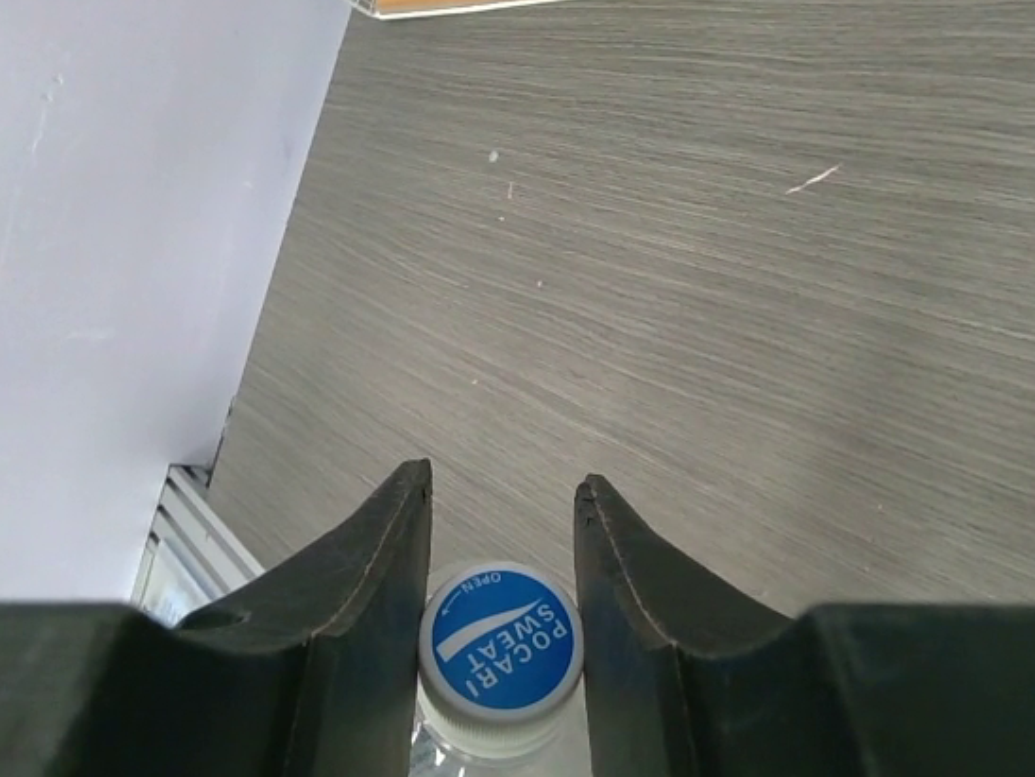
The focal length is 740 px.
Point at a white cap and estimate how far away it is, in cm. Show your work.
Location: (499, 643)
Edge pixels: (498, 757), (503, 562)
Size in pixels = √((503 − 498)² + (757 − 562)²) = 195 px
Physical size ≈ 3.3 cm
Depth = focal length × physical size / size in pixels = 740 × 3.3 / 195 = 12.5 cm
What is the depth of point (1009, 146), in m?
0.280
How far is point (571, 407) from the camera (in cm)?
40.4
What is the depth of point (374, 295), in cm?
52.8
